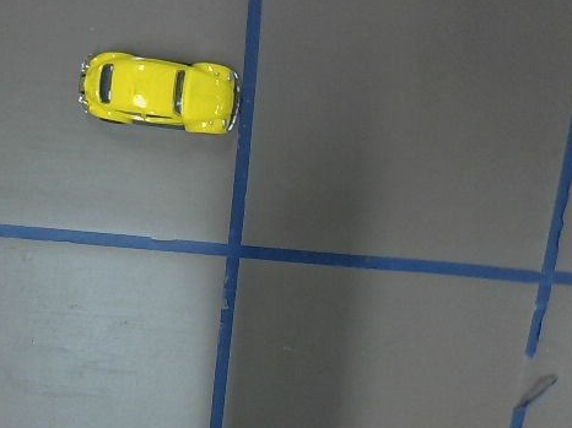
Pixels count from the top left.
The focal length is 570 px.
Longest visible extent of the yellow beetle car at pixel (124, 87)? [cm] 11 centimetres
I'm curious how wide the yellow beetle car at pixel (124, 87) is. [cm] 4 centimetres
Range to the yellow beetle car at pixel (124, 87)? [cm] 39 centimetres
